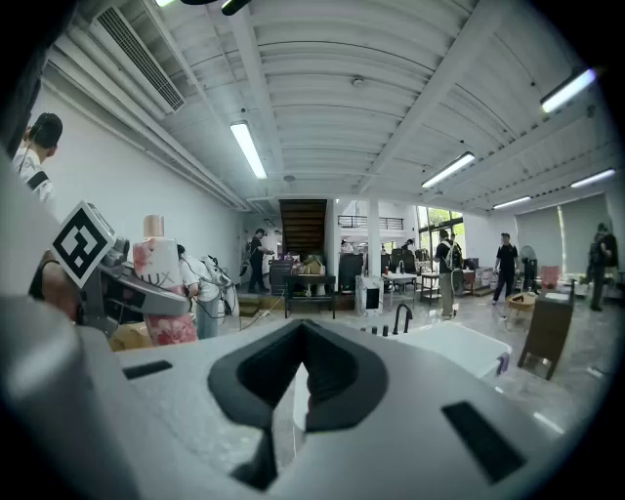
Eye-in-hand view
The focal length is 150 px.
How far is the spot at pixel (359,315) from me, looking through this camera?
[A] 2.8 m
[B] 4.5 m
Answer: [A] 2.8 m
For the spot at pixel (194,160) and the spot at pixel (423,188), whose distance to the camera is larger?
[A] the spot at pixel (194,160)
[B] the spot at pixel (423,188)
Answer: [B] the spot at pixel (423,188)
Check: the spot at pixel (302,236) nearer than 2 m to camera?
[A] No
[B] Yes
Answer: [A] No
